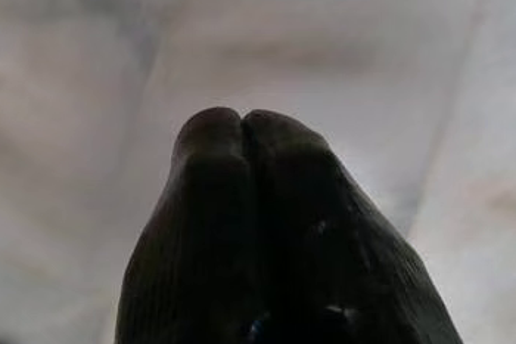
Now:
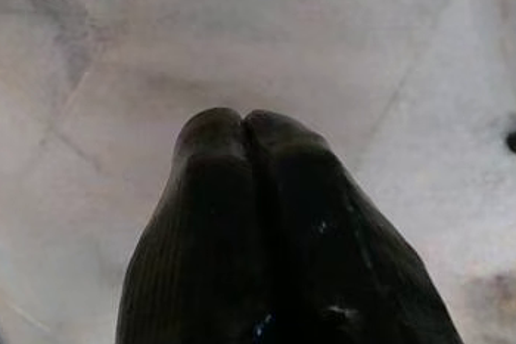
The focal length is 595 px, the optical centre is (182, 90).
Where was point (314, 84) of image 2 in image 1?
[392, 21]
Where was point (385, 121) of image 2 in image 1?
[473, 43]
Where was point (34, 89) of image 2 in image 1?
[107, 86]
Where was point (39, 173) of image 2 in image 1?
[132, 169]
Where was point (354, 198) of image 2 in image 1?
on the gripper
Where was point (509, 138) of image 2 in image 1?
out of view
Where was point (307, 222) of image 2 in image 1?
on the gripper
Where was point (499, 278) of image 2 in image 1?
out of view
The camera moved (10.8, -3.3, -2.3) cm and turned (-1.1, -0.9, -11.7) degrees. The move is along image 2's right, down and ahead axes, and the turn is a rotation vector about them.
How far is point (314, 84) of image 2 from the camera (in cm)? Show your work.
Match in image 1: (392, 21)
Lens distortion: small
Corrected for the turn = (392, 21) rotated by (1.1, 0.9, 11.7) degrees = (414, 54)
Disparity in x = 414 - 314 = 100 px
Pixels from centre = 414 - 182 = 232 px
Depth = (focal length · move right - pixels from centre · move ahead) / disparity = (595 · 10.8 - 232 · (-2.3)) / 100 = (6426 - (-533.6)) / 100 = 6959.6 / 100 = 69.6 cm
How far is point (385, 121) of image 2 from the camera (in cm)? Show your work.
Match in image 1: (473, 43)
Lens distortion: small
Corrected for the turn = (473, 43) rotated by (1.1, 0.9, 11.7) degrees = (490, 93)
Disparity in x = 490 - 385 = 105 px
Pixels from centre = 490 - 182 = 308 px
Depth = (focal length · move right - pixels from centre · move ahead) / disparity = (595 · 10.8 - 308 · (-2.3)) / 105 = (6426 - (-708.4)) / 105 = 7134.4 / 105 = 67.9 cm
